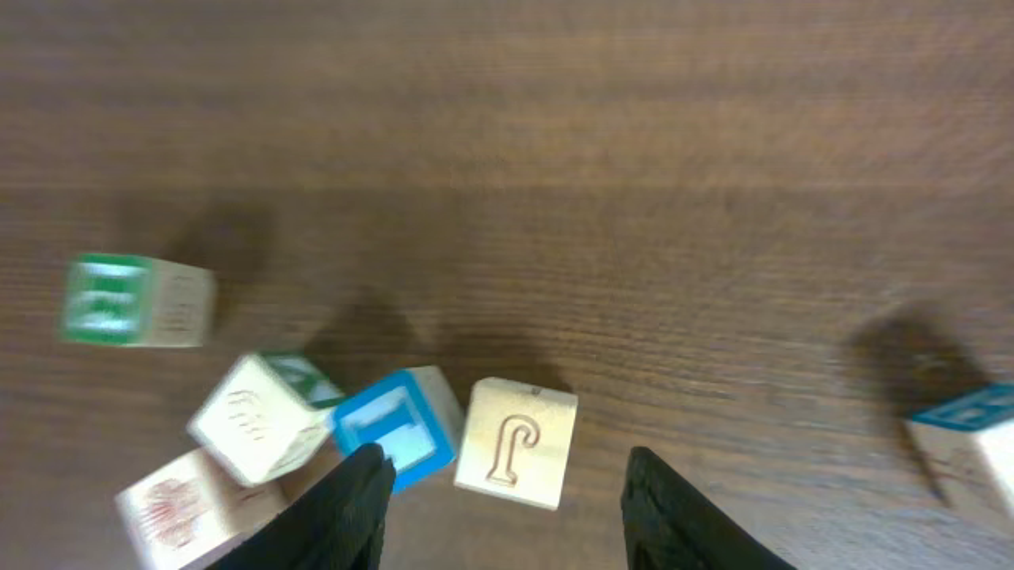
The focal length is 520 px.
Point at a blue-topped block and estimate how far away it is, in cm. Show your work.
Position in the image: (403, 414)
Edges: (375, 383), (426, 476)
Size in the image = √((426 − 375)² + (476 − 383)²) = 106 px
Actual size ≈ 3.1 cm
Depth = focal length × actual size ÷ size in the image = 520 × 3.1 ÷ 106 = 15.2 cm
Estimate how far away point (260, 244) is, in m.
0.202
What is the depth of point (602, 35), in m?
0.193
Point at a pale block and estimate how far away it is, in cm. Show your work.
Position in the image: (518, 426)
Edges: (506, 497), (528, 385)
Size in the image = √((528 − 506)² + (497 − 385)²) = 114 px
Actual size ≈ 3.2 cm
Depth = focal length × actual size ÷ size in the image = 520 × 3.2 ÷ 114 = 14.6 cm
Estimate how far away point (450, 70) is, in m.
0.200
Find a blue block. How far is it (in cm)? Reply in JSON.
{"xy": [979, 410], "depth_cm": 14.4}
